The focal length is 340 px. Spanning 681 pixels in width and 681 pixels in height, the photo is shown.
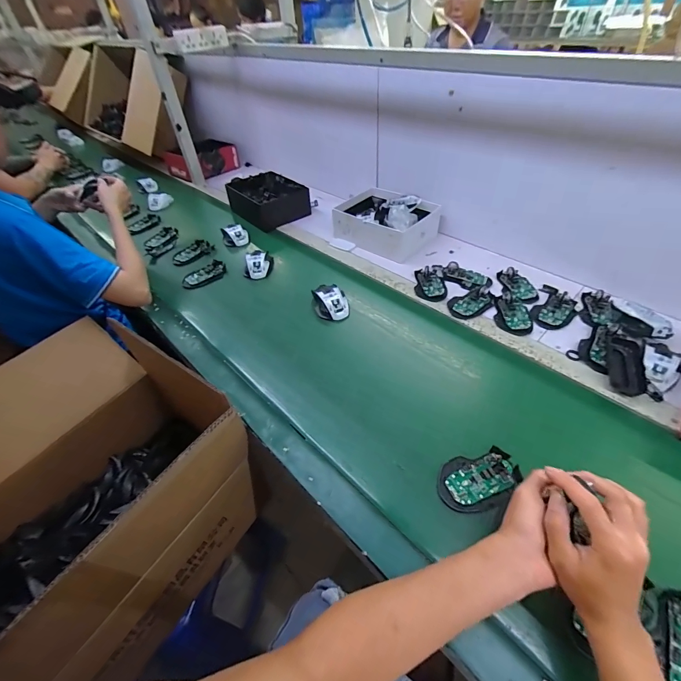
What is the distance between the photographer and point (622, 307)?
2.261 feet

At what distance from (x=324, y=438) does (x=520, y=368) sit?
1.215 feet

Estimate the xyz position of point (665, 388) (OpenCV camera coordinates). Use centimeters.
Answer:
(53.9, 7.9, 56.7)

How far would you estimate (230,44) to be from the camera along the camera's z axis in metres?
1.156

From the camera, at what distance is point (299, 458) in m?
0.526

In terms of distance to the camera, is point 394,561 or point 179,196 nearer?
point 394,561

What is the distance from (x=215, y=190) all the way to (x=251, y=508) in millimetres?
1210

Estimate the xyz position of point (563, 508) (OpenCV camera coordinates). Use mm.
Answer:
(219, 165, 336)

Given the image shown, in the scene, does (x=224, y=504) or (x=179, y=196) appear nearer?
(x=224, y=504)

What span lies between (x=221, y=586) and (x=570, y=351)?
3.624ft

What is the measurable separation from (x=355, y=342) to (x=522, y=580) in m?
0.464

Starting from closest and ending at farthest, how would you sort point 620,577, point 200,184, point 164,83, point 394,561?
point 620,577, point 394,561, point 164,83, point 200,184

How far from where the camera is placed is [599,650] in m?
0.308

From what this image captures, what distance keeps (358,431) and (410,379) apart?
14.3 centimetres

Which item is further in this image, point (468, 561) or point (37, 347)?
point (37, 347)

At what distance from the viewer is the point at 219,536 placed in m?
0.645

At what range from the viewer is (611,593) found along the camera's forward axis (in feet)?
0.998

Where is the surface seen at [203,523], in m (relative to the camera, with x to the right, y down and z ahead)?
(-0.235, 0.313, 0.586)

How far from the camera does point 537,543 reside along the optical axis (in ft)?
1.116

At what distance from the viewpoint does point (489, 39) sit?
1.564 meters

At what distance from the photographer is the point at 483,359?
25.07 inches

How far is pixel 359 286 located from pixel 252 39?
3.405 ft

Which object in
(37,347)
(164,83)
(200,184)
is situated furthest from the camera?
(200,184)
